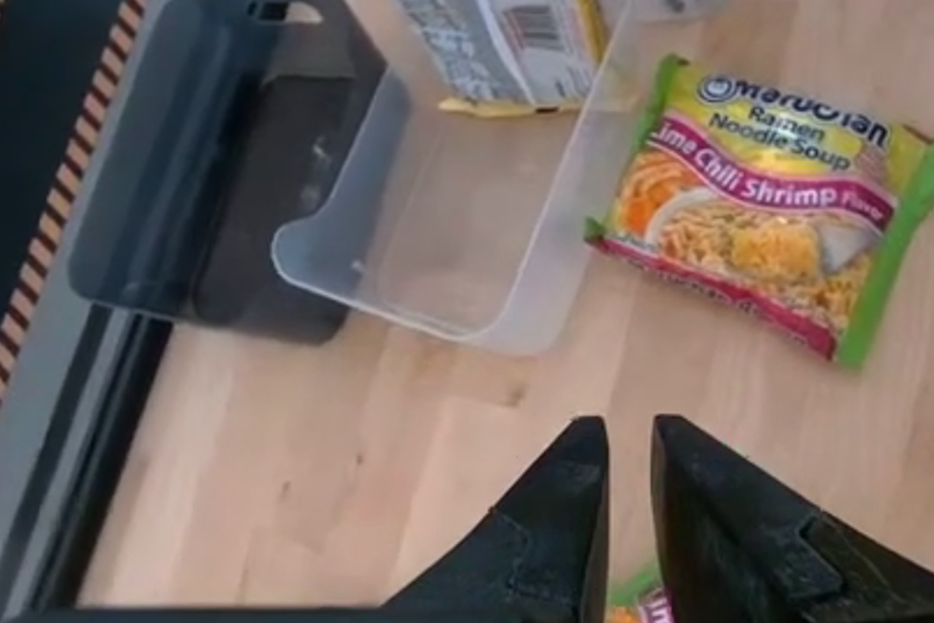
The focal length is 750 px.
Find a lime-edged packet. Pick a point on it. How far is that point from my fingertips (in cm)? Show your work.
Where the fingertips would meet: pixel (635, 457), depth ≈ 11.0 cm
Lime-edged packet: pixel (774, 208), depth ≈ 34.3 cm
Ahead = object depth - fingertip depth = 34.3 - 11.0 = 23.3 cm
Right of the fingertips ≈ 8.5 cm
Down from the fingertips ≈ -7.3 cm
Distance = √(ahead² + right² + down²) = √(23.3² + 8.5² + (-7.3)²) = 25.9 cm
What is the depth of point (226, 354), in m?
0.468
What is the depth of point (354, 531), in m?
0.409
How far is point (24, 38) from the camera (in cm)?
195.3
